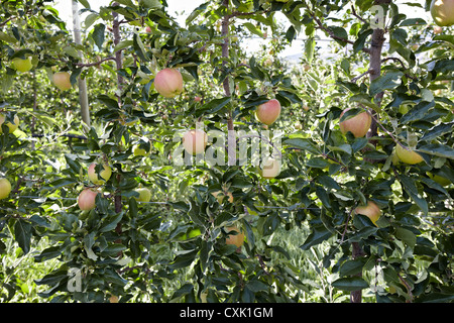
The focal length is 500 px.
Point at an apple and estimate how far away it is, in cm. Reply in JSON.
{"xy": [356, 124], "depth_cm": 117.9}
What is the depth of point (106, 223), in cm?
125.8
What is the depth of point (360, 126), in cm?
117.8
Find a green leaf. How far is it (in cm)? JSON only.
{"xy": [350, 284], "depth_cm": 113.8}
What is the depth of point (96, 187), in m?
1.36
